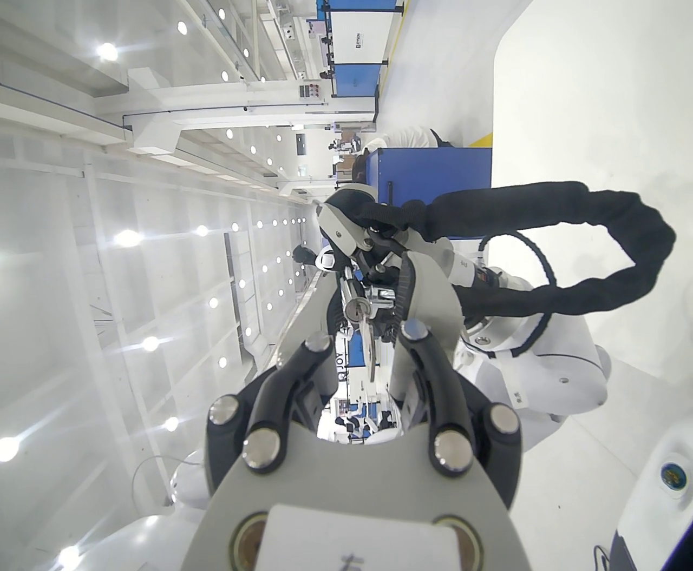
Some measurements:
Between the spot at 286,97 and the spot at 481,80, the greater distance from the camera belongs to the spot at 286,97.
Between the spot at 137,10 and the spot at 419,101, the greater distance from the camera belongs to the spot at 137,10.
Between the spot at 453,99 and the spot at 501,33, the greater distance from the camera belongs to the spot at 453,99.
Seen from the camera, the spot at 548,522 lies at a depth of 1.05 m.
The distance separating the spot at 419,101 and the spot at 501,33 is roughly 1.68 m.
